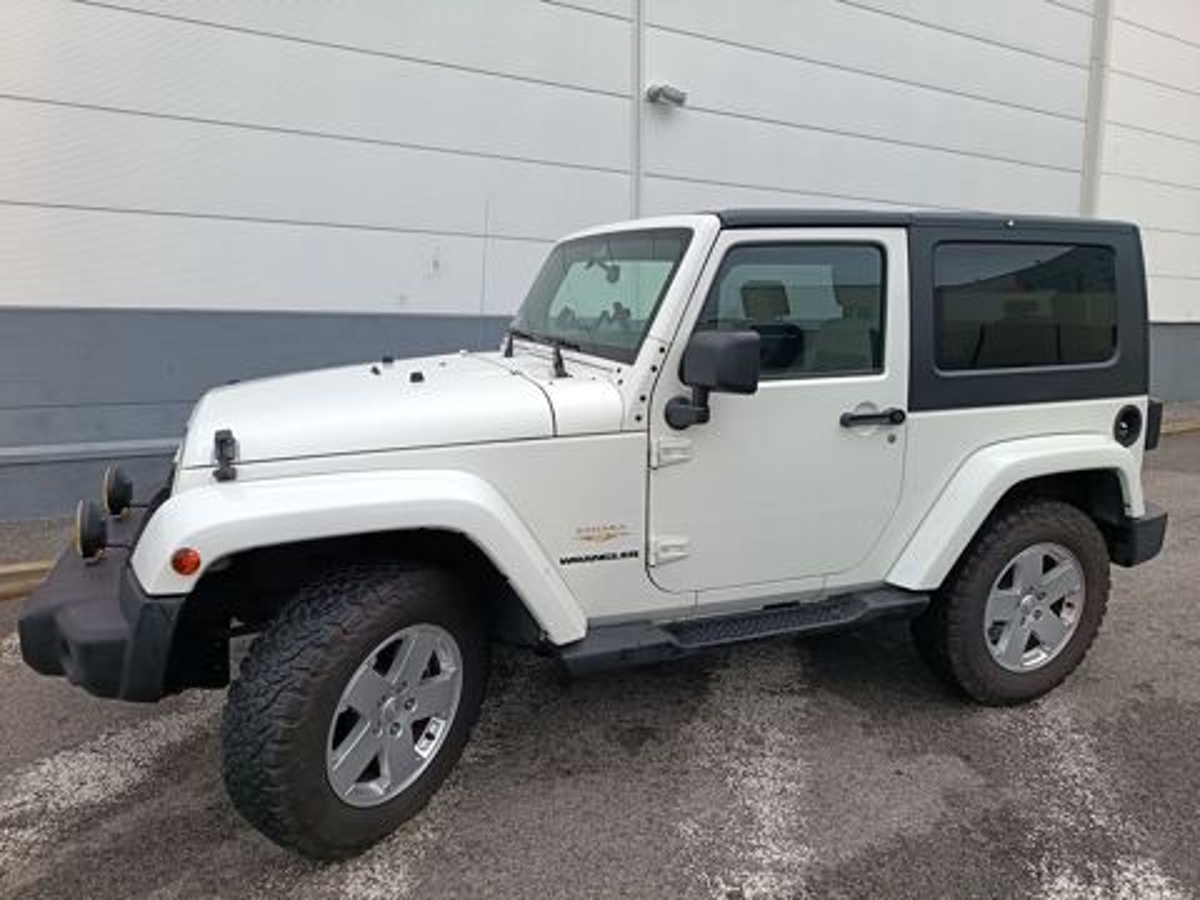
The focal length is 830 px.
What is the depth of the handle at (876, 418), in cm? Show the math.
Endpoints: (839, 419), (906, 416)
Physical size: about 22.2 cm
Size in the image = sqrt((906 - 839)^2 + (419 - 416)^2) = 67 px
Depth = focal length * physical size / size in the image = 830 * 22.2 / 67 = 275.0 cm
